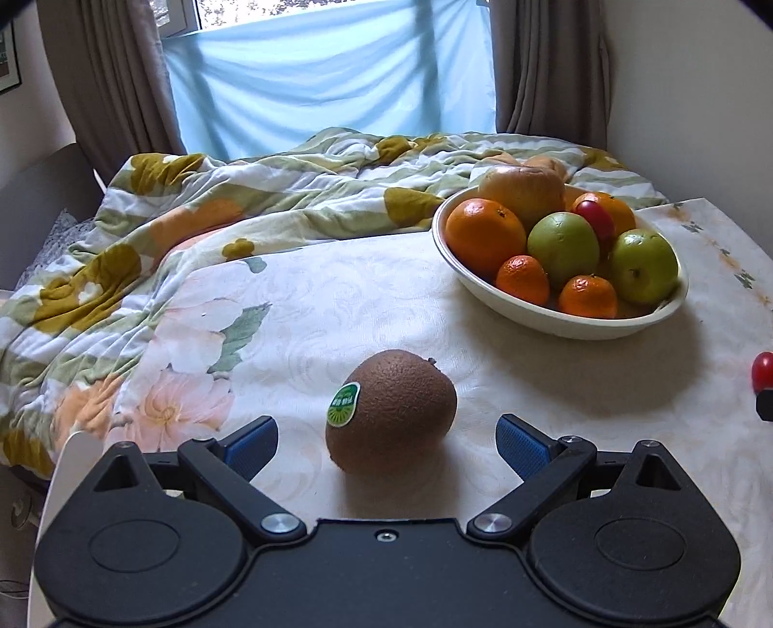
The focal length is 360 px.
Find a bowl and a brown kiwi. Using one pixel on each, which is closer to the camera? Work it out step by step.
Bowl: at (543, 319), depth ≈ 17.9 cm
Brown kiwi: at (406, 402), depth ≈ 14.5 cm
Depths: 14.5 < 17.9
Closer to the camera: brown kiwi
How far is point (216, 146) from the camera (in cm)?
123.9
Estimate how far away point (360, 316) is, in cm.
23.7
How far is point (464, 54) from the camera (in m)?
1.069
